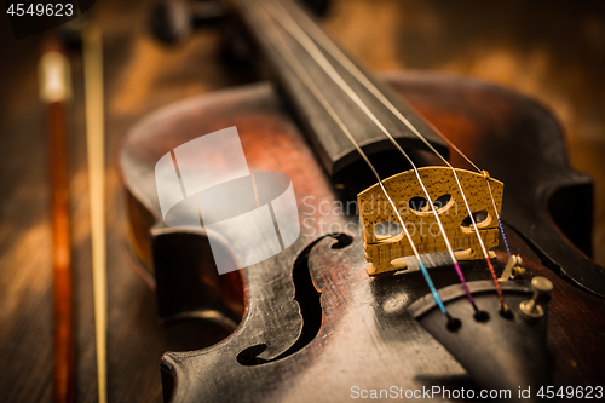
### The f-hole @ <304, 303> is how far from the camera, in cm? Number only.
19

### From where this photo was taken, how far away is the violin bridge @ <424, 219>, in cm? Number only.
18

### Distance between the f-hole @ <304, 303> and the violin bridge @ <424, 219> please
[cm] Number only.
4

